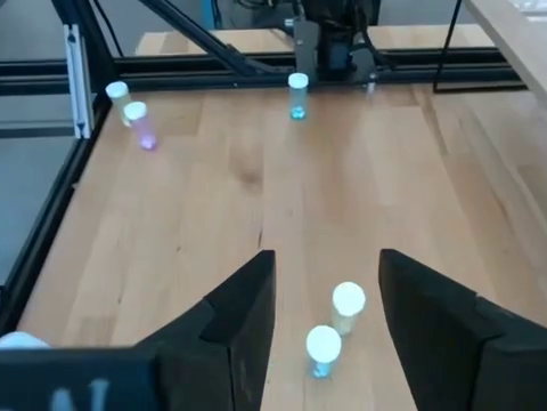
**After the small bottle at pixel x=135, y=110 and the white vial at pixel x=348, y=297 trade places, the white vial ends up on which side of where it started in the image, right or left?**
left

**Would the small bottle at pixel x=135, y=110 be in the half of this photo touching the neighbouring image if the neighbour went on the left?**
yes

